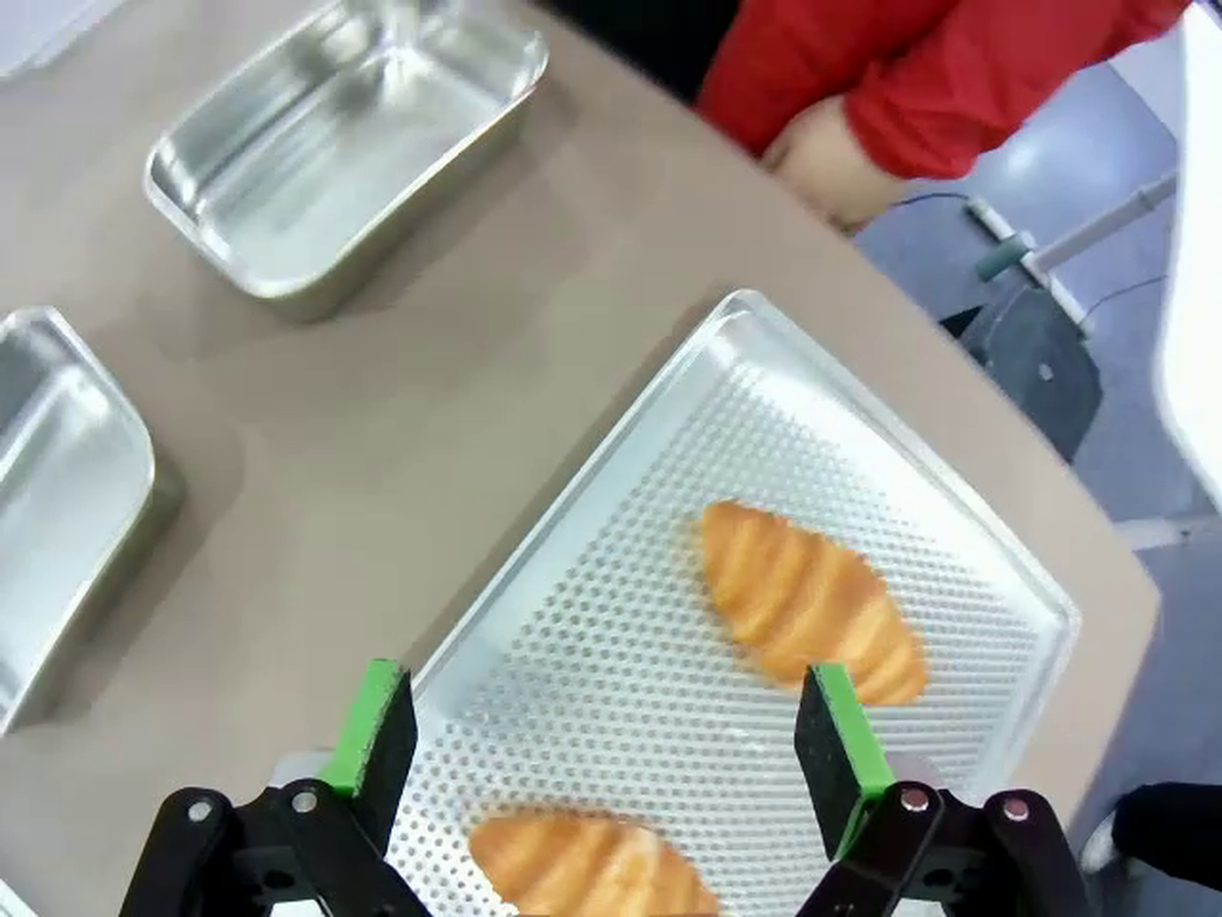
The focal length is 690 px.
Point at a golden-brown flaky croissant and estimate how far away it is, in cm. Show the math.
Pixel: (812, 602)
Opposite edges: (776, 684), (839, 542)
Apparent size = √((839 - 776)² + (684 - 542)²) = 155 px
Actual size ≈ 7.1 cm
Distance from the camera = focal length · actual size / apparent size = 690 · 7.1 / 155 = 31.6 cm
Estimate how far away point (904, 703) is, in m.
0.311
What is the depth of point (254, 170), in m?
0.312
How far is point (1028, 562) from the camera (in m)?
0.363
